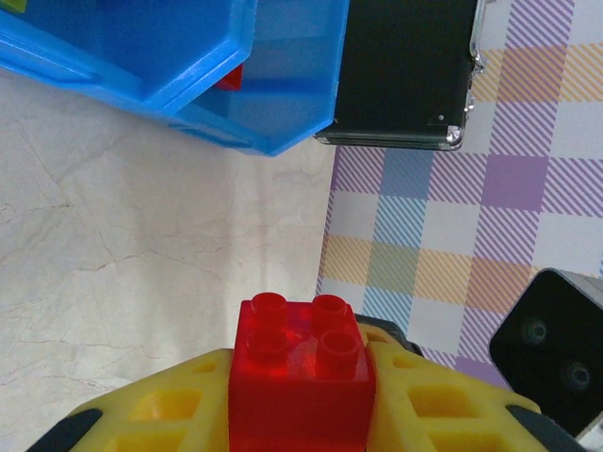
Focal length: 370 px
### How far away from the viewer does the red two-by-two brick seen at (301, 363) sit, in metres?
0.08m

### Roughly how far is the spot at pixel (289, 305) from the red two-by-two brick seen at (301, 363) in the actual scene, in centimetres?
2cm

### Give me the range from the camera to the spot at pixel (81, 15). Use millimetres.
230mm

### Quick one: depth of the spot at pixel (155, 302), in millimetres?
329mm

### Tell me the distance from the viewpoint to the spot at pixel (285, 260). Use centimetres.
55cm

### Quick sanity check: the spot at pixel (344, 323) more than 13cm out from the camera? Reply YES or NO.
NO

